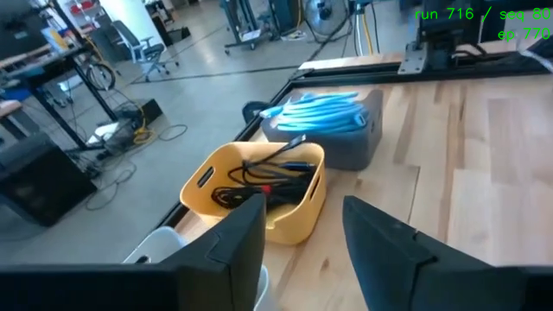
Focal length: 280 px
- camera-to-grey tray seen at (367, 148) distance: 0.46 m
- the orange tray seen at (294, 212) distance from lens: 0.34 m
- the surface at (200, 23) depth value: 6.35 m
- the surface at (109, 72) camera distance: 3.51 m
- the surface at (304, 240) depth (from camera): 0.39 m
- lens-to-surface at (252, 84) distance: 3.65 m
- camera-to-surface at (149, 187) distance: 2.49 m
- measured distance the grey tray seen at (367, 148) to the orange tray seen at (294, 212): 0.19 m
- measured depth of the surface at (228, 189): 0.48 m
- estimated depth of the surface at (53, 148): 2.49 m
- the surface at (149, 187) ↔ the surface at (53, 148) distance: 0.94 m
